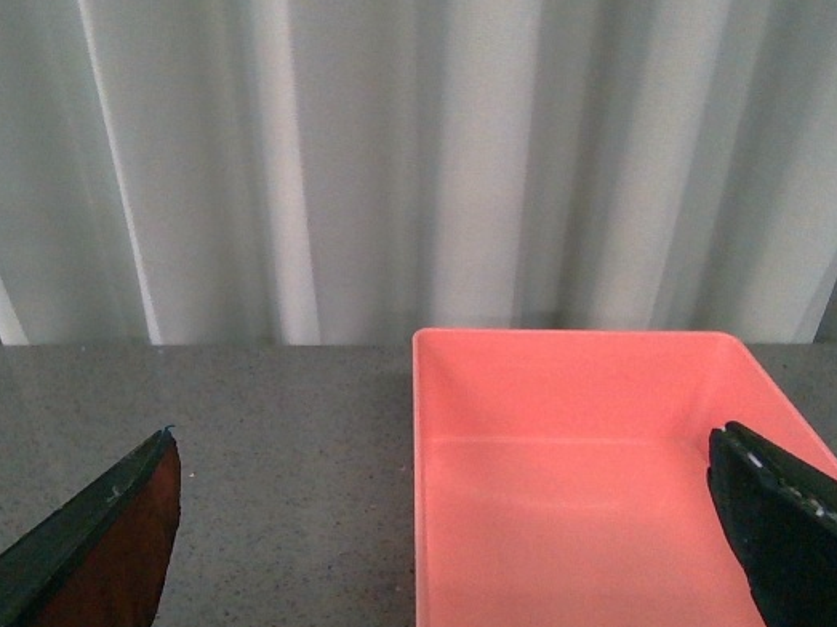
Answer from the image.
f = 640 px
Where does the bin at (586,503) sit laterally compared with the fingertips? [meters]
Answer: right 0.147
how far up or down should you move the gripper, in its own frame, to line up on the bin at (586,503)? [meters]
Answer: down 0.299
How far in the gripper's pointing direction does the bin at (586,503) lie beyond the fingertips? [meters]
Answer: 0.259
